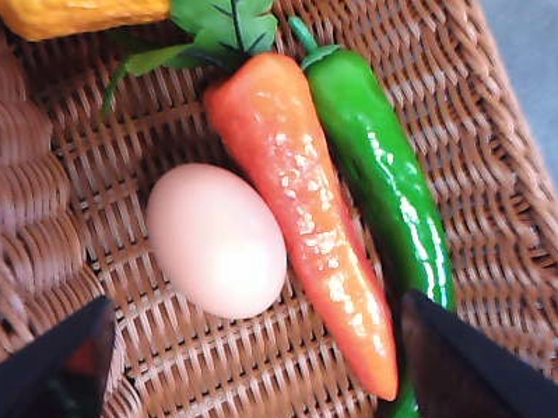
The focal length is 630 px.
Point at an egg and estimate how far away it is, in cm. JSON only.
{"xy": [217, 243], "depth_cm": 21.5}
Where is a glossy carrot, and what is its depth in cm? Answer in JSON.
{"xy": [260, 111], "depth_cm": 22.7}
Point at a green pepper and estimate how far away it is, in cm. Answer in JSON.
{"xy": [364, 129], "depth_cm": 24.3}
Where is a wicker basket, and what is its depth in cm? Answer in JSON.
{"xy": [220, 404], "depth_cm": 24.8}
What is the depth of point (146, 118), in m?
0.255
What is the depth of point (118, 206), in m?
0.247
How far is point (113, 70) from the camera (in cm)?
25.2
